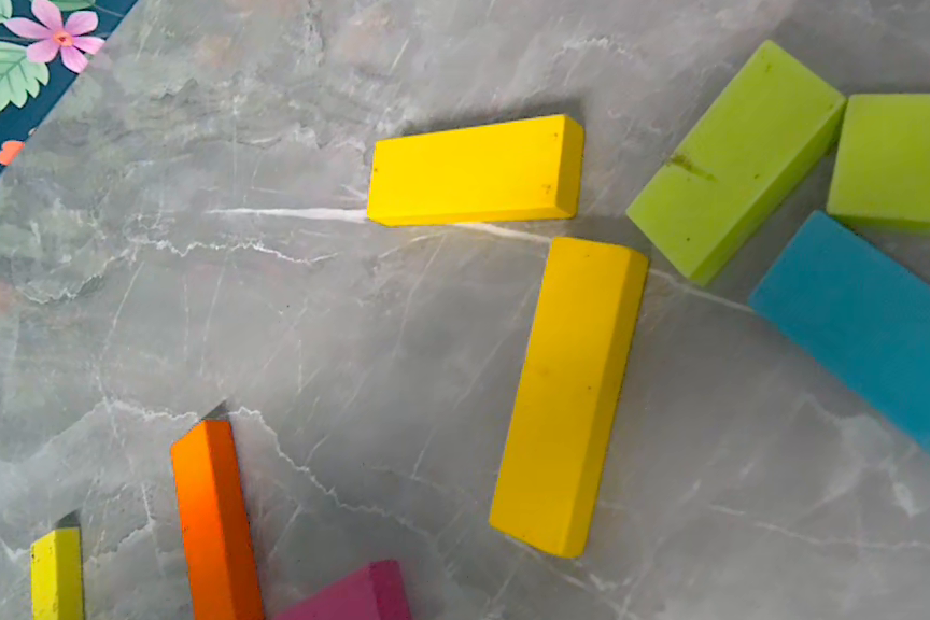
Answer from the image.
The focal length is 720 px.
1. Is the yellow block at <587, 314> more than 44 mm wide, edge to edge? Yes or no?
No.
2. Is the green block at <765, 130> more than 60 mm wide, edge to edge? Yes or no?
No.
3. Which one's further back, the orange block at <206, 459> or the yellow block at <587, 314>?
The orange block.
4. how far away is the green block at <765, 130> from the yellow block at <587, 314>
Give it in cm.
7.0 cm.
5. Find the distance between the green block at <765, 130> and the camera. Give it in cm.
19.9 cm.
